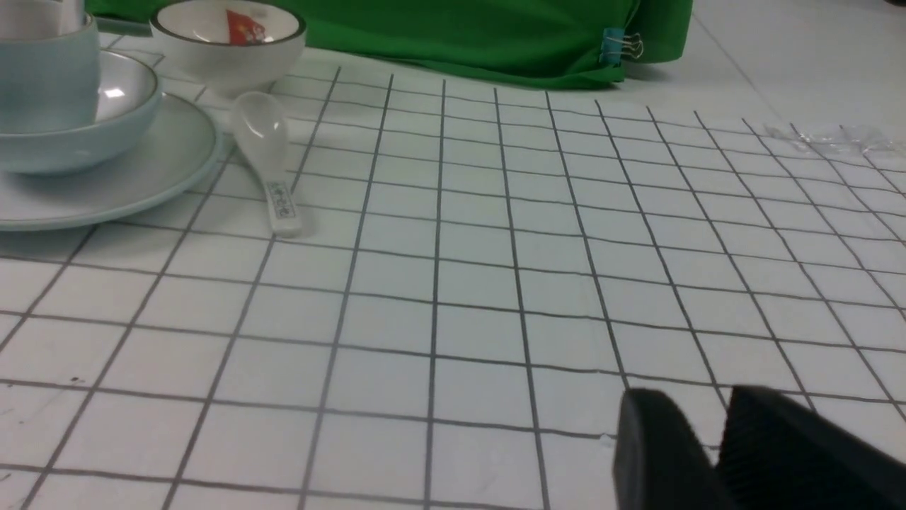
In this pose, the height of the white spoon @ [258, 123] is 1.1 in.
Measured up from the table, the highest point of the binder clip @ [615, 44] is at 2.0 in.
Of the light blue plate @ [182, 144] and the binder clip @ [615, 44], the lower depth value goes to the light blue plate.
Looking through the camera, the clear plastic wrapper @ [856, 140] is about 24.2 in away.
